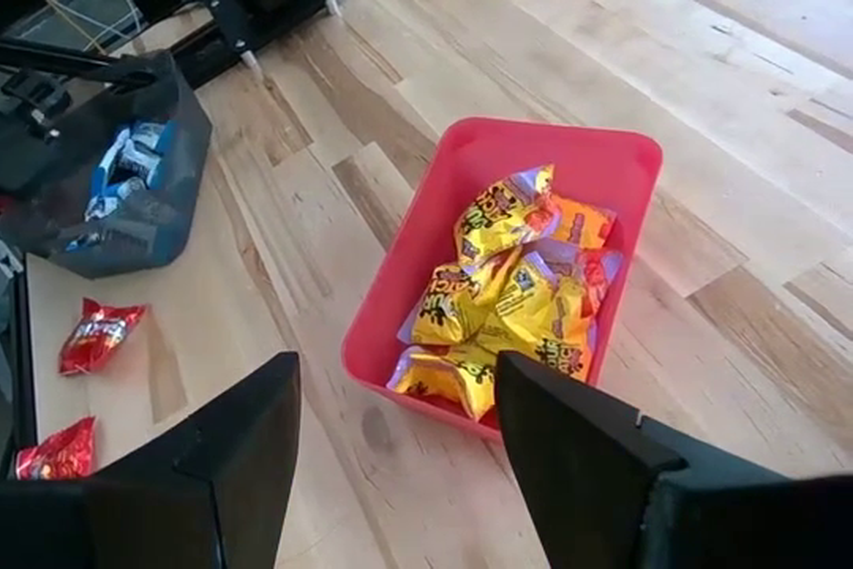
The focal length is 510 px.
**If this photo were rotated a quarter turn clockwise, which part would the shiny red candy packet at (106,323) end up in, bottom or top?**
top

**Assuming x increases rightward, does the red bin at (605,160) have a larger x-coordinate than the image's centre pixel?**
yes

